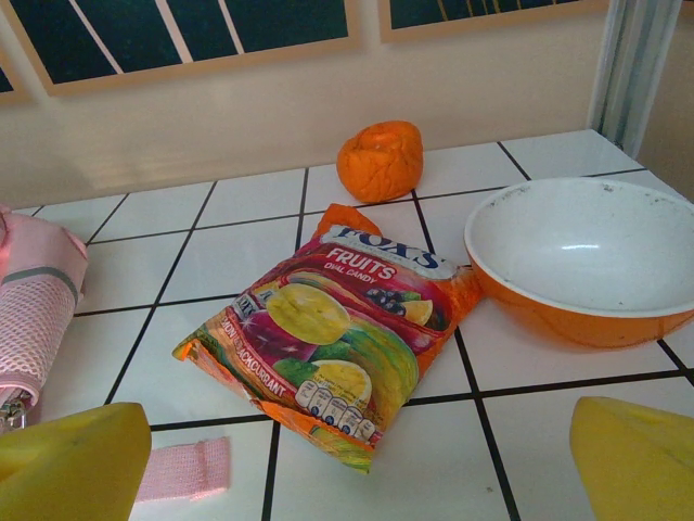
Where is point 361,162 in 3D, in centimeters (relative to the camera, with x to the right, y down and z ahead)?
(1.2, -8.3, 34.6)

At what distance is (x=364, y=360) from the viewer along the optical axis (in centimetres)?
19.9

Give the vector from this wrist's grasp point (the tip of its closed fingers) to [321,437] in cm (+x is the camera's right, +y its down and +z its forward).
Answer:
(-1.3, 3.9, 8.9)

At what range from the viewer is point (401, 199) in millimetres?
374

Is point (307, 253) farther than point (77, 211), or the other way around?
point (77, 211)

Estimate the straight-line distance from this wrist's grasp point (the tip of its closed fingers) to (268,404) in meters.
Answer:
0.114

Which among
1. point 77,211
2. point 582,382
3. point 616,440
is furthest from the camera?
point 77,211

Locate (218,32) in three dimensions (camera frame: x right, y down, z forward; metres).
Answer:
(-0.125, -0.227, 0.414)

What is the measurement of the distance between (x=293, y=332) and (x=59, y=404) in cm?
14.7

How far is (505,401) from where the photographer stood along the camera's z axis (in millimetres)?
205

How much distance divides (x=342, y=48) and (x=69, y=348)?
355mm

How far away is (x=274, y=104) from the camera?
45.2 centimetres

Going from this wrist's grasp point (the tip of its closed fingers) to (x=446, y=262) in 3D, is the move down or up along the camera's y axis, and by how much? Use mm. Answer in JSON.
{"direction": "up", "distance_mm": 36}

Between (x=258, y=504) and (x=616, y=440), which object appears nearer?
(x=616, y=440)

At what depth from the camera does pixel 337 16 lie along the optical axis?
0.409m

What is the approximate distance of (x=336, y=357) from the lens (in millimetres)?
202

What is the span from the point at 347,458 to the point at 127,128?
0.437 metres

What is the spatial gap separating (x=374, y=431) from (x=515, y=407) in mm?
71

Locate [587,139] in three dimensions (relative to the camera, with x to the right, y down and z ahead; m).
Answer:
(0.237, -0.124, 0.418)

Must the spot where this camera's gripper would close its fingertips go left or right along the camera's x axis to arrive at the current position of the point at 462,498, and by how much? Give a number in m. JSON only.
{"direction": "right", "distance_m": 0.045}

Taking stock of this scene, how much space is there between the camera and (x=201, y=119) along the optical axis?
1.504ft

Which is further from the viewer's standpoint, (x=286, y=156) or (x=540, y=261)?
(x=286, y=156)

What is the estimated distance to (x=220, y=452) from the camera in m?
0.204

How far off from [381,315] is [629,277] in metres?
0.143

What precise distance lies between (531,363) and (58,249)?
1.035 feet

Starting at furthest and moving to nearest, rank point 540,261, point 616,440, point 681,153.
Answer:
1. point 681,153
2. point 540,261
3. point 616,440

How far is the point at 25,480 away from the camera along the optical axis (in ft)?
0.204
